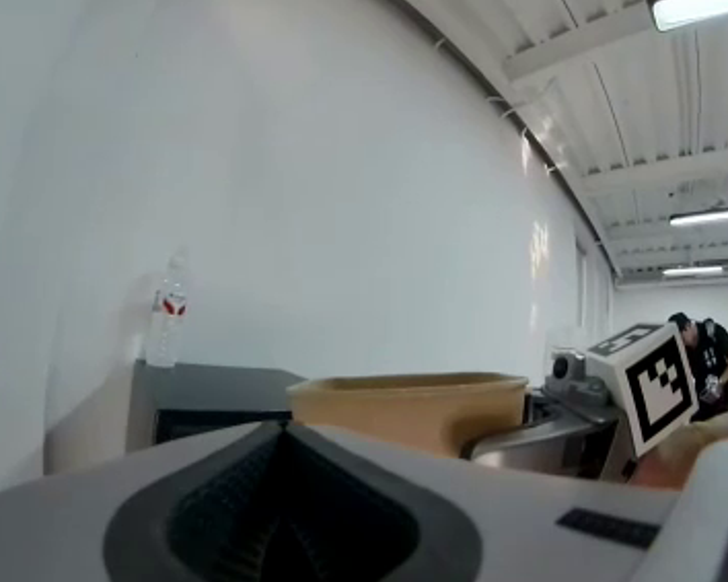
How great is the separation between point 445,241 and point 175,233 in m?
1.088

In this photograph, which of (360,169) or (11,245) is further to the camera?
(360,169)

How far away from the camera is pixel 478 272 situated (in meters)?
1.572

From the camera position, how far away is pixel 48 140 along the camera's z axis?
0.368 m

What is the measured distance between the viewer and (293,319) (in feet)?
2.722

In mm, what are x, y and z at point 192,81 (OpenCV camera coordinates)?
(-417, -558, 620)

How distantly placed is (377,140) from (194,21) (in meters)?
0.731

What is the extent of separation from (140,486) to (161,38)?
0.988 metres

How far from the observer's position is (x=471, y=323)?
1522 mm

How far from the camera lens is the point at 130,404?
51.3 centimetres

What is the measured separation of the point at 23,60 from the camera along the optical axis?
9.55 inches

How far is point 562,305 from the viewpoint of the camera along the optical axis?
279.6 cm

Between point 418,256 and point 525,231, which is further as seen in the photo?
point 525,231

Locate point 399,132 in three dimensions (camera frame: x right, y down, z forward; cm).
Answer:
(16.7, -63.0, 119.2)

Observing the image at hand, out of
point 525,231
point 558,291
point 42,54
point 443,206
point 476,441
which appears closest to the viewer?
point 476,441

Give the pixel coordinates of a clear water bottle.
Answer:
(165,311)

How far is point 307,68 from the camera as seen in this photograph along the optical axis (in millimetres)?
884

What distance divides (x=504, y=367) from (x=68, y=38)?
2294 mm
